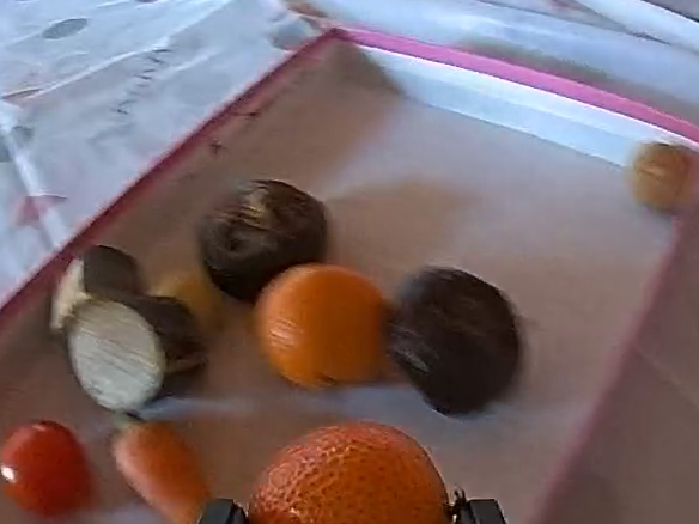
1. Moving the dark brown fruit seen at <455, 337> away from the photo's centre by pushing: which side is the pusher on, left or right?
Left.
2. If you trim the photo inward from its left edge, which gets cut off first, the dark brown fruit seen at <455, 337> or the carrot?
The carrot.
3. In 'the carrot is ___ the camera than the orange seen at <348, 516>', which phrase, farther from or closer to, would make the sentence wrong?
Closer to.
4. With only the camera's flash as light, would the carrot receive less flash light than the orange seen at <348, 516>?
Yes.
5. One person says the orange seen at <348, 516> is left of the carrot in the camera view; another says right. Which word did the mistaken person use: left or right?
Left.
